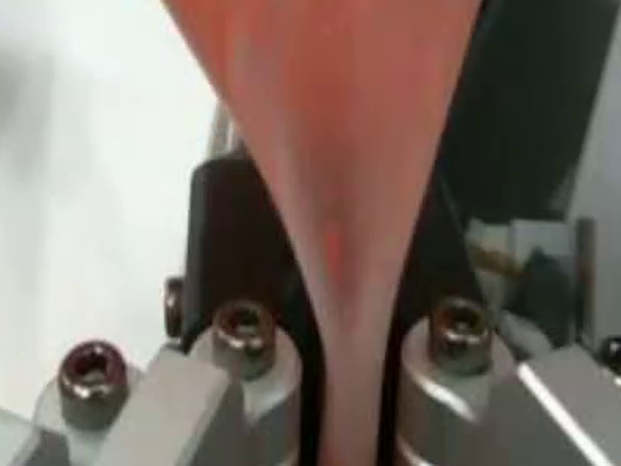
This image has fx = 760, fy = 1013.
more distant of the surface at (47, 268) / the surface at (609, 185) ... The surface at (609, 185).
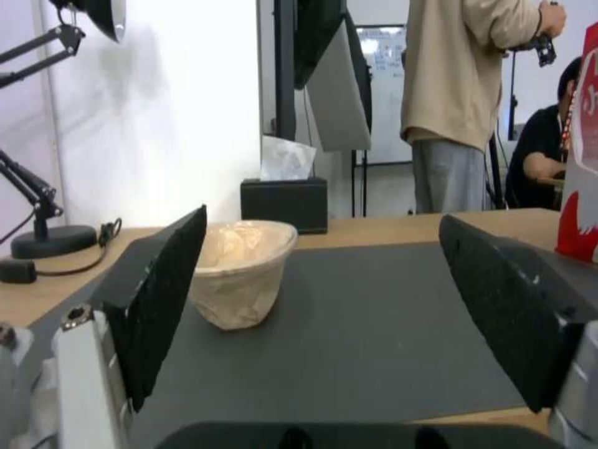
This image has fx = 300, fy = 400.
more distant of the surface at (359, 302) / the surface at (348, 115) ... The surface at (348, 115).
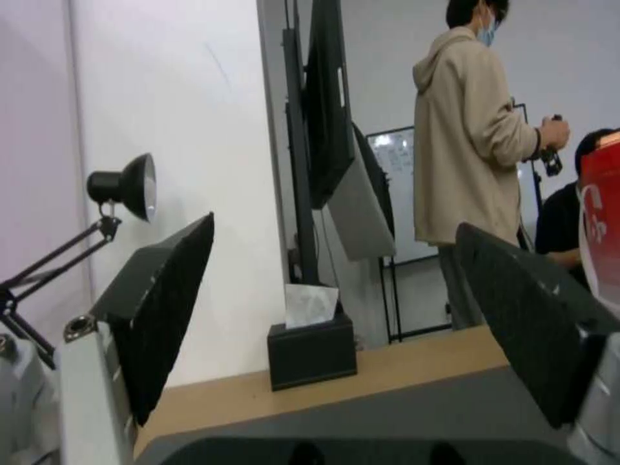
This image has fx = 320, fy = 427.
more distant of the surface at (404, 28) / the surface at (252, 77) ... The surface at (404, 28).
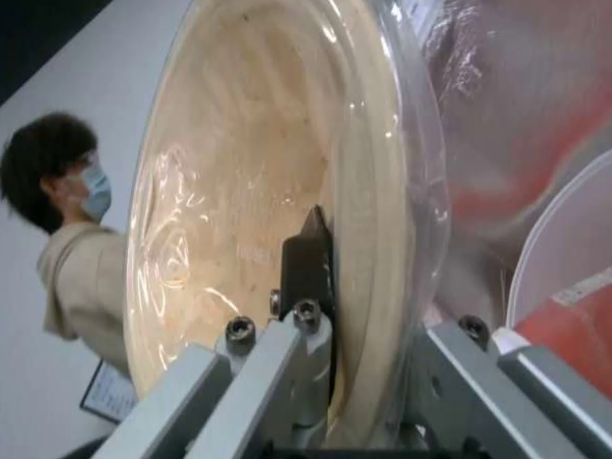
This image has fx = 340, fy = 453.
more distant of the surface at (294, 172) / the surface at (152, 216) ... The surface at (152, 216).
